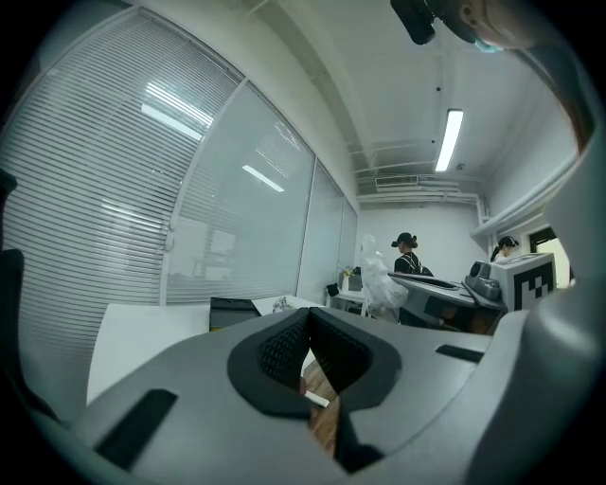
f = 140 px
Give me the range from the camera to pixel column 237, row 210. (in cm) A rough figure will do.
80 centimetres
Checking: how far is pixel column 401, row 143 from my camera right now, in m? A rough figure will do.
1.99 metres
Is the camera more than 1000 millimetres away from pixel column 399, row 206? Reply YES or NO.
YES
